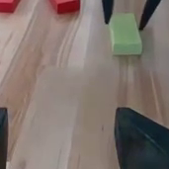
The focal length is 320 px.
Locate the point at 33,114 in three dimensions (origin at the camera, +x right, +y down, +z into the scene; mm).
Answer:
(-46, 26, 281)

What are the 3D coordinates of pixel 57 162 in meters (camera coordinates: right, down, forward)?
(-0.021, 0.059, 0.246)

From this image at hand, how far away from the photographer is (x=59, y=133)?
0.872ft

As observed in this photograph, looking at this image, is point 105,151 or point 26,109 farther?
point 26,109

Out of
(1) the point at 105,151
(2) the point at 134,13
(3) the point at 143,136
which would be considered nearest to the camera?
(3) the point at 143,136

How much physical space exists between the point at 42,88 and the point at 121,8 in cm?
17.1

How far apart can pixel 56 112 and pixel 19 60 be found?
0.084 meters

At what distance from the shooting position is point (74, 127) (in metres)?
0.272

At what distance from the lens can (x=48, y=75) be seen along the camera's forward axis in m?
0.318

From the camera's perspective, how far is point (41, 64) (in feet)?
1.086

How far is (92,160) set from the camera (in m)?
0.249

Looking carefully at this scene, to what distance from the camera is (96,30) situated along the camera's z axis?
1.239 ft

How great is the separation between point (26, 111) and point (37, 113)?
0.010 meters

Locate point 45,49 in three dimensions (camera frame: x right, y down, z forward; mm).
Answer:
(-43, -38, 348)

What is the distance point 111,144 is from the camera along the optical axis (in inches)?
10.25

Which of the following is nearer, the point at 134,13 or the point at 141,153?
the point at 141,153

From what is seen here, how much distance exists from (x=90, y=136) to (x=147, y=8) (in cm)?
14.2

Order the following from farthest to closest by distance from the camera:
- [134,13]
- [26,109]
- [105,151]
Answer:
[134,13] > [26,109] > [105,151]

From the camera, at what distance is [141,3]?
1.380ft

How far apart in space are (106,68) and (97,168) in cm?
11.4

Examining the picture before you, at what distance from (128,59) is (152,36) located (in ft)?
0.165

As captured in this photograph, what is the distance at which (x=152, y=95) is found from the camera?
0.301 metres

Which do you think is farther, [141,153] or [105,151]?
[105,151]
